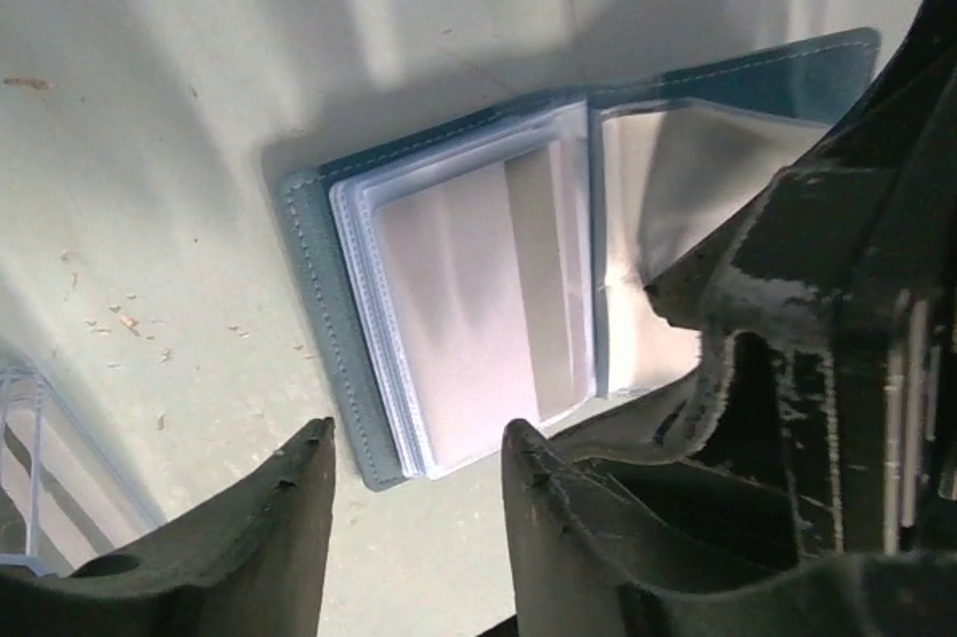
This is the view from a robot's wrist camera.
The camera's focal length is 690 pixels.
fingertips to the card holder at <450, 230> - 5.1 centimetres
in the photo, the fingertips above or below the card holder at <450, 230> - below
